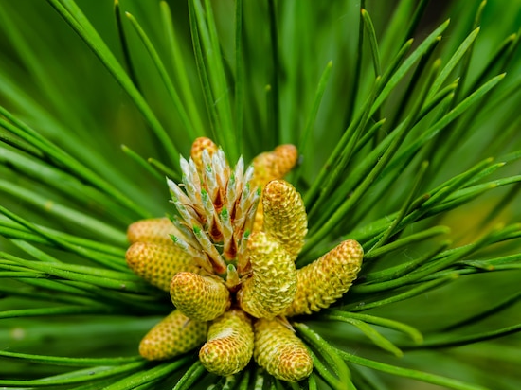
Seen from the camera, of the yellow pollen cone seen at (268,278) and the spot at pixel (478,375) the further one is the spot at pixel (478,375).
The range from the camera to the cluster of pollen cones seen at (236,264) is 0.176 metres.
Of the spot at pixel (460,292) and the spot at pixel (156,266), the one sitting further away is the spot at pixel (460,292).
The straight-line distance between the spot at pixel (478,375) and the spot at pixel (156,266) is 0.083 metres.
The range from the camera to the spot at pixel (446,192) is 0.158 metres.
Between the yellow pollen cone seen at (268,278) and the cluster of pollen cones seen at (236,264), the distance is 0.019 metres.
